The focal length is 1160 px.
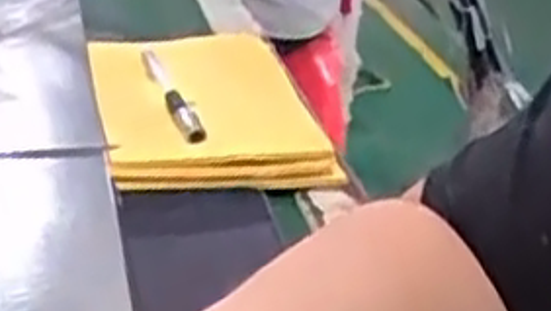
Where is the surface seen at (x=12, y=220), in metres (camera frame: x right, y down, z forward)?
(-0.141, 0.035, 0.613)

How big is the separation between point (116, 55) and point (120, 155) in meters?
0.19

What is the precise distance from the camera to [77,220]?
63.6 cm

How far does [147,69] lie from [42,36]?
0.08 meters

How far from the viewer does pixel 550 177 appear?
1.131ft

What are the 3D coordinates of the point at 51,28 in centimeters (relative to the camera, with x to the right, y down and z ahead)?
(-15.9, -9.0, 81.1)

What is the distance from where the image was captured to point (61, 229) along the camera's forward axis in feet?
2.07

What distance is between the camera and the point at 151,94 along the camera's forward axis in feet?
2.40

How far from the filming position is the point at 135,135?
2.168 ft

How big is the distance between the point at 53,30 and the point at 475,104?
73.00 inches

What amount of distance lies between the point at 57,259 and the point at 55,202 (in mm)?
45

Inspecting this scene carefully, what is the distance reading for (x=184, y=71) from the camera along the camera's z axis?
80.4 centimetres

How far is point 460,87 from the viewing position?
269.4 cm

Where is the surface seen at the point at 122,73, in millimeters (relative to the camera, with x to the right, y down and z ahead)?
(-102, -54, 762)

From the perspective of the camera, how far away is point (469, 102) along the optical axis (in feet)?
8.41

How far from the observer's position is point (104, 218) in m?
0.64
